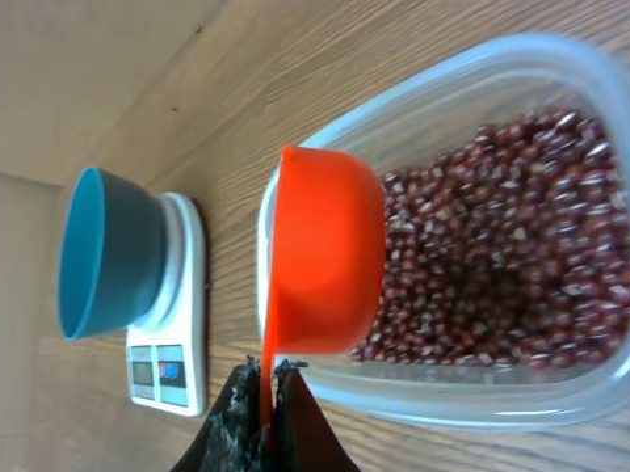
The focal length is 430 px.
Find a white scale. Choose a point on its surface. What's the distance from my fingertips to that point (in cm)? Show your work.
Where the fingertips would meet: at (276, 390), depth ≈ 9.5 cm
White scale: at (166, 334), depth ≈ 41.4 cm
Ahead = object depth − fingertip depth = 41.4 − 9.5 = 31.9 cm
Right of the fingertips ≈ -10.8 cm
Down from the fingertips ≈ 6.4 cm
Distance = √(ahead² + right² + down²) = √(31.9² + (-10.8)² + 6.4²) = 34.3 cm
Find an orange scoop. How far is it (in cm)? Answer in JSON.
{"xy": [328, 227], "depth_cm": 10.2}
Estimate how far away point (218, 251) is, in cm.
40.1
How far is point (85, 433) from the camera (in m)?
0.64
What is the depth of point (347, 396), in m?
0.16
